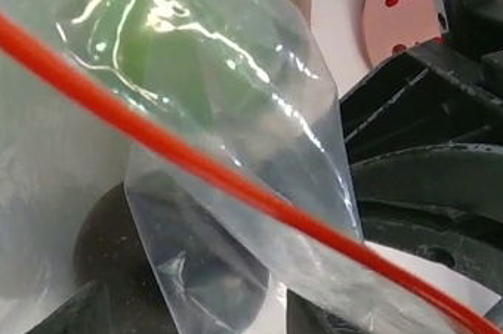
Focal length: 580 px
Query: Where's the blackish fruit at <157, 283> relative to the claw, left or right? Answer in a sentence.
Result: With the gripper as reference, the blackish fruit at <157, 283> sits to the left.
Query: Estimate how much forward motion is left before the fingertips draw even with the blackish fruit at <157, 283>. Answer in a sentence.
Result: The approach-axis offset between the TCP and the blackish fruit at <157, 283> is 0.015m.
